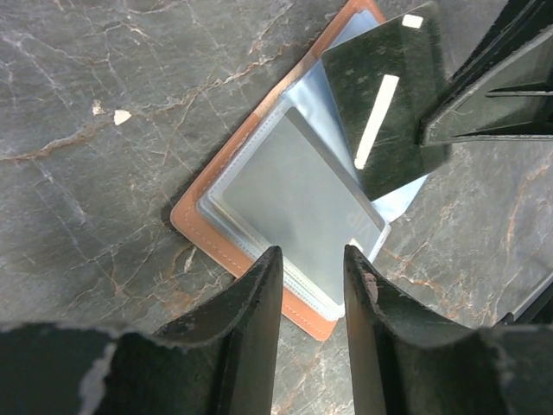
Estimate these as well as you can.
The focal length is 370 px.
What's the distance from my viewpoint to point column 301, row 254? Around 17.5 centimetres.
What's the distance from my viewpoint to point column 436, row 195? Around 24.8 centimetres.
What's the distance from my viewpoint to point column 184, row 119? Around 15.0 centimetres.
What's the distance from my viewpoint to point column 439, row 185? Around 25.0 centimetres.
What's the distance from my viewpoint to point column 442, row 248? Around 25.6 centimetres.
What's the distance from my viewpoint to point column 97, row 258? Around 13.6 centimetres.
